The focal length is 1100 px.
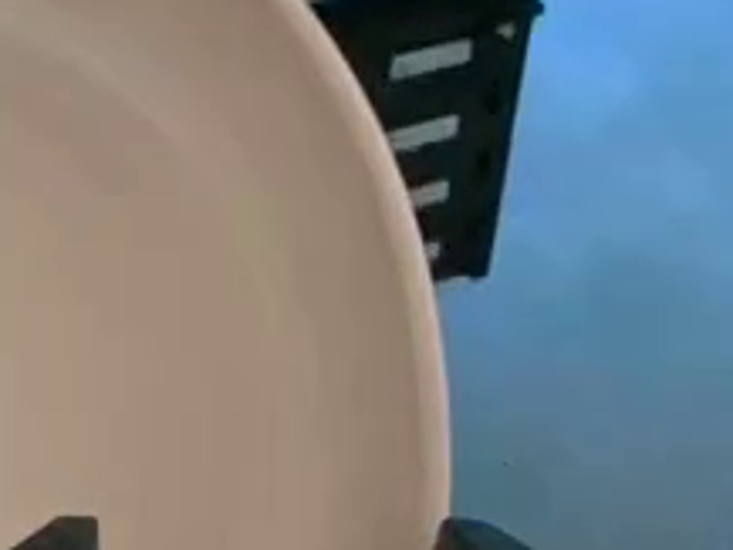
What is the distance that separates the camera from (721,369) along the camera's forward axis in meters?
1.37

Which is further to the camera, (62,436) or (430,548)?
(62,436)

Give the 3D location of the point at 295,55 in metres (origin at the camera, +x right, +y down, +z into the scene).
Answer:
(-0.009, -0.026, 0.136)

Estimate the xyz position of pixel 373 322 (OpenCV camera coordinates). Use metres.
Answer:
(0.000, 0.006, 0.131)

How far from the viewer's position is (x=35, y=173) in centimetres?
16.1

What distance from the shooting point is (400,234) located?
0.13 metres

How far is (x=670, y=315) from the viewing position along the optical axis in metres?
1.44

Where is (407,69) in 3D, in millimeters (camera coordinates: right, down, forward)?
(17, -103, 579)

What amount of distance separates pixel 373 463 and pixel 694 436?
1218 mm

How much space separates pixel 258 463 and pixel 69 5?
71 millimetres

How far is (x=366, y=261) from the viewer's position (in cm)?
13.3

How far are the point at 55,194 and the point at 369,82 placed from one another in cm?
42.6

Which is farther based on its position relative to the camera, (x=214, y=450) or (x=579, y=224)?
(x=579, y=224)

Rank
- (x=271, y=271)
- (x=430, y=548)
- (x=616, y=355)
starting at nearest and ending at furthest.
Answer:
(x=430, y=548) < (x=271, y=271) < (x=616, y=355)

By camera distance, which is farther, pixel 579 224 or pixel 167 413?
pixel 579 224

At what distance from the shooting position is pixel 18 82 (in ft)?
0.53

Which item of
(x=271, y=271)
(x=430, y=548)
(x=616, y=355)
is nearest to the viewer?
(x=430, y=548)

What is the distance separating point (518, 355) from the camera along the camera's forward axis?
137.6 cm

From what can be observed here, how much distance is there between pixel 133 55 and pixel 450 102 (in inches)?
18.27

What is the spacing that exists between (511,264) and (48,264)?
1.37 m

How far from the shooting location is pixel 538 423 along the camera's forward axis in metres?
1.29

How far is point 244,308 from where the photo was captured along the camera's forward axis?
147 millimetres

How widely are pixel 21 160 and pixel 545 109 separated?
67.22 inches
